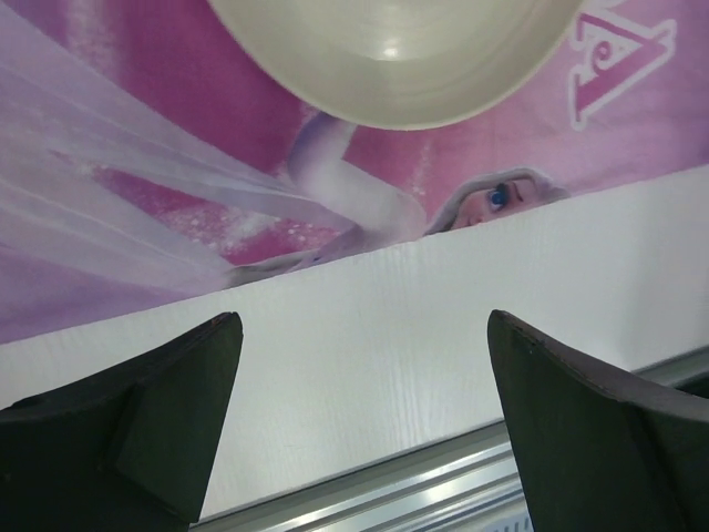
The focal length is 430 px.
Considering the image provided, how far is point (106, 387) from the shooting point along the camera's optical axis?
0.08 metres

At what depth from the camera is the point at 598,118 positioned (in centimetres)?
26.5

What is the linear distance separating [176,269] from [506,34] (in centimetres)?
20.8

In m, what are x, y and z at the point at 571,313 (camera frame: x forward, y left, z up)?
(0.325, -0.159, -0.035)

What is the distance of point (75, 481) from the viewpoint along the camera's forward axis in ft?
0.22

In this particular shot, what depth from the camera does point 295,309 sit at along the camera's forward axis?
0.829 ft

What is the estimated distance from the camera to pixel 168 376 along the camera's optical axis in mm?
96

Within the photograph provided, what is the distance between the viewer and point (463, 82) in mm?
220

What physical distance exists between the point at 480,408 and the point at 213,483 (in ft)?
0.65

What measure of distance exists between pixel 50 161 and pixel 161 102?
0.05 m

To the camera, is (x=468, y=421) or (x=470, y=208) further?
(x=468, y=421)

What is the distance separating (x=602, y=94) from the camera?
0.854 ft

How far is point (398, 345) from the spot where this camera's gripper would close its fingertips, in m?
0.14

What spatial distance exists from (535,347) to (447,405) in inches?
9.07

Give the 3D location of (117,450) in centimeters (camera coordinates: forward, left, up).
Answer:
(7.7, 4.3, -3.3)

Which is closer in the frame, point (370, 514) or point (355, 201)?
point (355, 201)

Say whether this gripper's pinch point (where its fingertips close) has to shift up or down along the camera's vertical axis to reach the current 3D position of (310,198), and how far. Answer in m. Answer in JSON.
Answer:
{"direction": "up", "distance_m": 0.055}

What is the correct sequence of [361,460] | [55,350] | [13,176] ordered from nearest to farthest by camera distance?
[13,176] < [55,350] < [361,460]

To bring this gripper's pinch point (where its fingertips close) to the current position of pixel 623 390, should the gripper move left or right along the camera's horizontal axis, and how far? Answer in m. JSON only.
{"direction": "right", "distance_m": 0.048}

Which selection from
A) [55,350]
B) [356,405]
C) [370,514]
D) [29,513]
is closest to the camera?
[29,513]

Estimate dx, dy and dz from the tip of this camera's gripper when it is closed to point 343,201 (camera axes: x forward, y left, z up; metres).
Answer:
(0.085, 0.010, 0.054)

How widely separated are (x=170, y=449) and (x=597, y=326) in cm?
33.7

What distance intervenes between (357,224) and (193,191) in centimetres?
8.7

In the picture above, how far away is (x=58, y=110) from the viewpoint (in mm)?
182

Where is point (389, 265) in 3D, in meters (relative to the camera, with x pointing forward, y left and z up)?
(0.261, -0.018, 0.001)

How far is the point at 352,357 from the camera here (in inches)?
10.96

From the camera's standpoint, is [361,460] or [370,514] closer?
[361,460]
